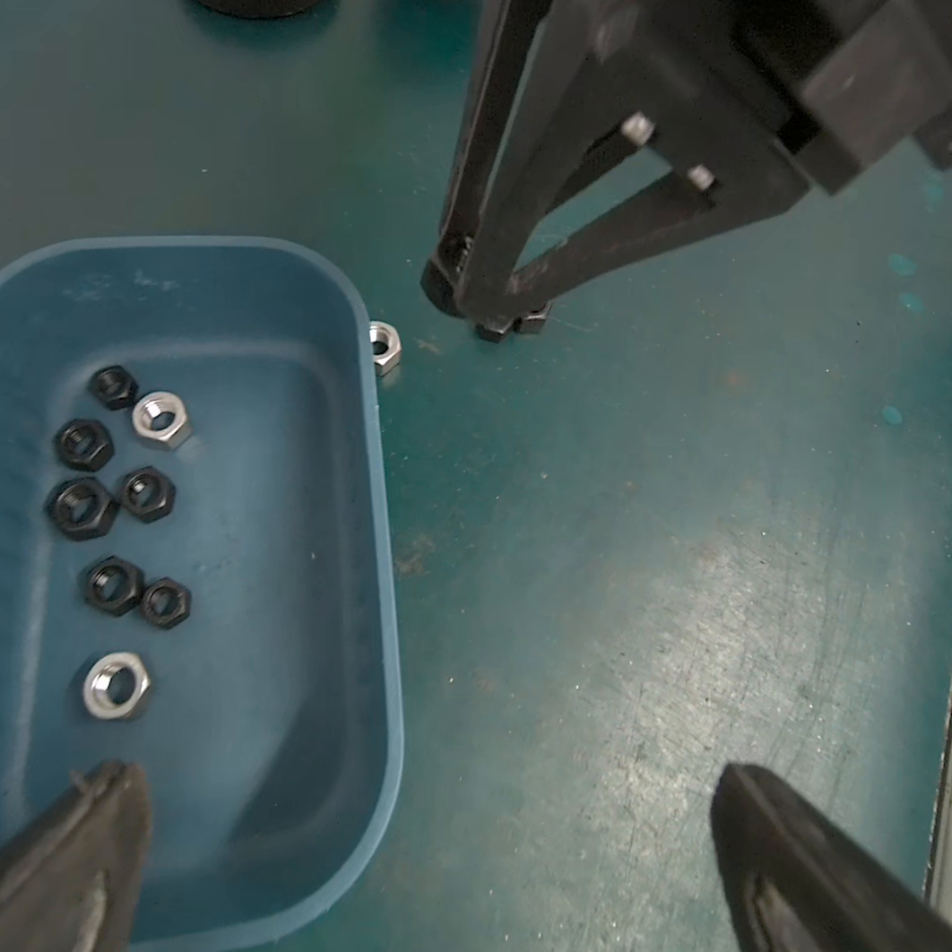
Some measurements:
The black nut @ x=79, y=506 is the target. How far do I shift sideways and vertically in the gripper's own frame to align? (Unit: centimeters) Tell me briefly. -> Go 15.8 centimetres left and 5.2 centimetres down.
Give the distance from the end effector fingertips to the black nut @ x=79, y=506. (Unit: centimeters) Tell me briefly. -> Something like 23.8 centimetres.
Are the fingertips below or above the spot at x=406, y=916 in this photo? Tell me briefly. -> The fingertips appear above the spot at x=406, y=916 in the photo.
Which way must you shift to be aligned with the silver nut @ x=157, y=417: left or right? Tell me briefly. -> It's left for the silver nut @ x=157, y=417.
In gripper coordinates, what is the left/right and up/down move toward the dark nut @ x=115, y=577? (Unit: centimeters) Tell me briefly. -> Move the gripper 13.8 centimetres left and 7.3 centimetres down.
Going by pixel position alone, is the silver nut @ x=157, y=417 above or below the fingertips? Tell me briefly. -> The silver nut @ x=157, y=417 appears above the fingertips in the image.
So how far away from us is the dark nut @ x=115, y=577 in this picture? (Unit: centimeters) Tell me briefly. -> The depth is 26.2 centimetres.
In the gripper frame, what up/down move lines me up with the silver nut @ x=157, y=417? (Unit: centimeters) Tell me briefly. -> It's 2.7 centimetres down in the gripper's frame.
